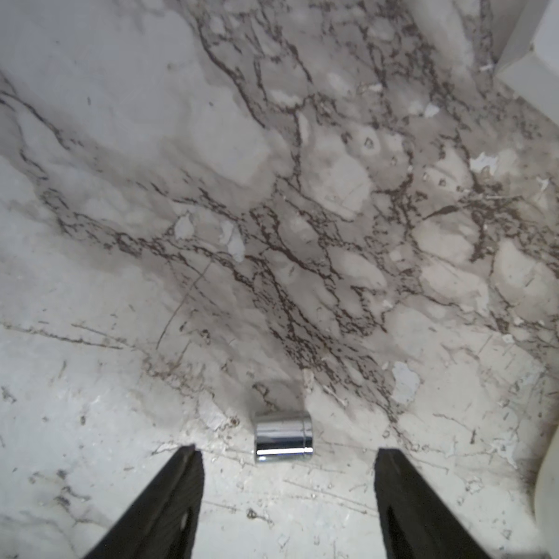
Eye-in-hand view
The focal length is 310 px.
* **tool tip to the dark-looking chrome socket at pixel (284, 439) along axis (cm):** 1.4
